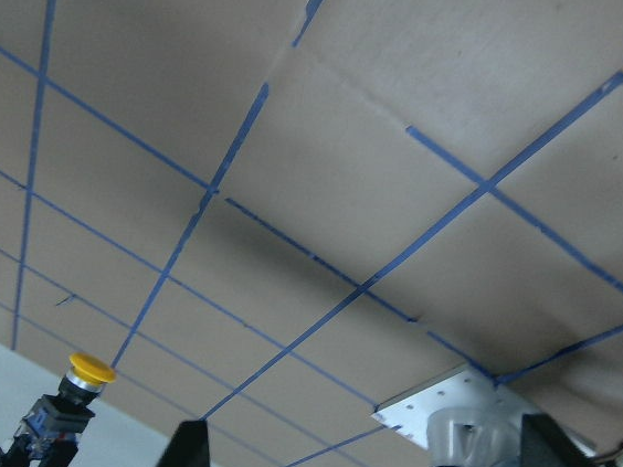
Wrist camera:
camera to the spot at pixel column 319, row 338 longer than camera to the yellow button seen at column 90, row 369? -> yes
What depth does the camera see the spot at pixel column 383, row 439 at? -> It's 975 mm away.
Along the viewing direction, how far away is the spot at pixel column 500, row 149? -> Somewhere near 491 mm.
Do you think the spot at pixel column 595, row 339 or the spot at pixel column 158, row 428 is closer to the camera? -> The spot at pixel column 595, row 339, by the look of it.
distance camera the spot at pixel column 287, row 230 -> I'd say 670 mm.
What depth does the camera see the spot at pixel column 390, row 280 at? -> The camera is 669 mm from the spot at pixel column 390, row 280.
